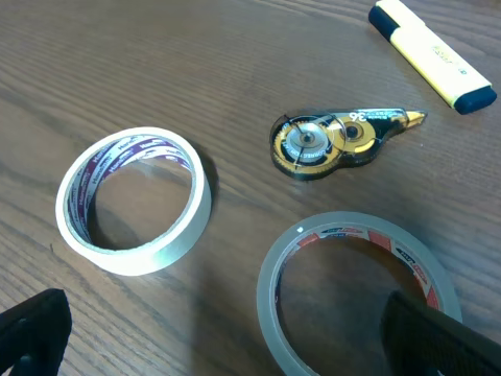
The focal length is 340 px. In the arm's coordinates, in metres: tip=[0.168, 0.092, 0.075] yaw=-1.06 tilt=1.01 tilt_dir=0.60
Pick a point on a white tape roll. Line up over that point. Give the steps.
White tape roll: pixel (135, 144)
Where the gripper would land: (244, 345)
Offset right in the picture ~ -0.069 m
Offset up in the picture ~ 0.121 m
Picture right, in the arm's axes = (cos(yaw), sin(yaw)) = (cos(-1.06), sin(-1.06)) = (0.489, -0.872)
Picture up, in the arm's axes = (-sin(yaw), cos(yaw)) = (0.872, 0.489)
Move = offset right * picture right + offset up * picture up = -0.069 * (0.489, -0.872) + 0.121 * (0.872, 0.489) = (0.072, 0.119) m
New position = tip + move = (0.168, 0.092) + (0.072, 0.119) = (0.240, 0.211) m
Distance to move = sqrt(0.072**2 + 0.119**2) = 0.139 m
Already lined up (within 0.02 m)? 0.139 >= 0.02, so no
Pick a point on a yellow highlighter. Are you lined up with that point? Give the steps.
Yellow highlighter: pixel (453, 77)
Where the gripper would land: (244, 345)
Offset right in the picture ~ 0.142 m
Offset up in the picture ~ 0.155 m
Picture right, in the arm's axes = (cos(yaw), sin(yaw)) = (cos(-1.06), sin(-1.06)) = (0.489, -0.872)
Picture up, in the arm's axes = (-sin(yaw), cos(yaw)) = (0.872, 0.489)
Move = offset right * picture right + offset up * picture up = 0.142 * (0.489, -0.872) + 0.155 * (0.872, 0.489) = (0.205, -0.048) m
New position = tip + move = (0.168, 0.092) + (0.205, -0.048) = (0.373, 0.044) m
Distance to move = sqrt(0.205**2 + (-0.048)**2) = 0.211 m
Lined up (within 0.02 m)? 0.211 >= 0.02, so no
